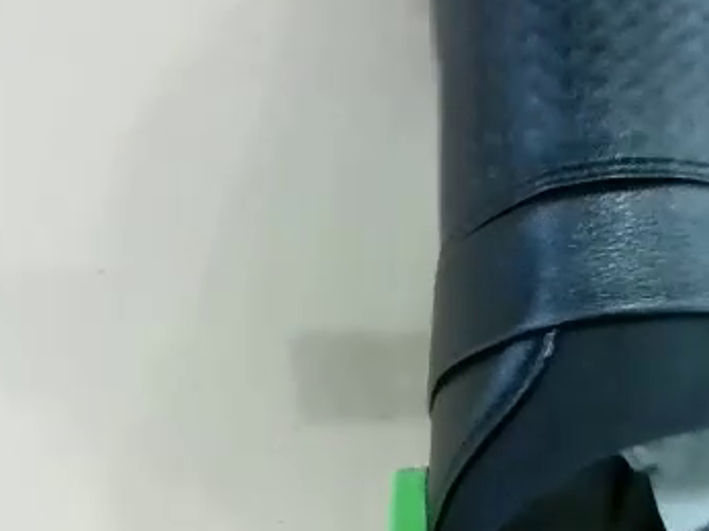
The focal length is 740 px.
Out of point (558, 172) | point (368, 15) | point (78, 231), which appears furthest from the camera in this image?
point (78, 231)

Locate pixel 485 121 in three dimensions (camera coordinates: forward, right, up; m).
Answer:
(0.121, 0.021, 0.024)

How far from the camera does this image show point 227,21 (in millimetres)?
182

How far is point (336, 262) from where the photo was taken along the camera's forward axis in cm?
19.8

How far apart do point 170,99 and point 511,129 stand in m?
0.10

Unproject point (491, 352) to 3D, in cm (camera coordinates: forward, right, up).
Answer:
(10.8, 2.0, -1.3)

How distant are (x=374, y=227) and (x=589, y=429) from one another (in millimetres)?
107

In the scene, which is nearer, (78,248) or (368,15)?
(368,15)

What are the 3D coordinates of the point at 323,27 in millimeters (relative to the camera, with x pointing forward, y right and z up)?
(181, -8, 60)

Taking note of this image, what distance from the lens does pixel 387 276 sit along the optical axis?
0.20 m

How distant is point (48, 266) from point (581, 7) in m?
0.16

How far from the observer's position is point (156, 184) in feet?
0.64

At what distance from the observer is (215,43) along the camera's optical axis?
0.602 ft

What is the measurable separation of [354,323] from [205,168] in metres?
0.06

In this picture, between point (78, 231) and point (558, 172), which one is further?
point (78, 231)

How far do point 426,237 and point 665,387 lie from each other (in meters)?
0.10

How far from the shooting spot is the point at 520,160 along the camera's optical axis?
116 millimetres

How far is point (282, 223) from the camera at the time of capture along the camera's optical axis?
7.73 inches

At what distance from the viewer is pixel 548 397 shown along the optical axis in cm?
10.0

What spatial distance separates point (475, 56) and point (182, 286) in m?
0.11

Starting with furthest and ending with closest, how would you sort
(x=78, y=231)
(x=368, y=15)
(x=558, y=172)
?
(x=78, y=231), (x=368, y=15), (x=558, y=172)

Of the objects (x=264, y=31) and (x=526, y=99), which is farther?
(x=264, y=31)

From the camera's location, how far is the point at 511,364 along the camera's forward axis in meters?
0.10
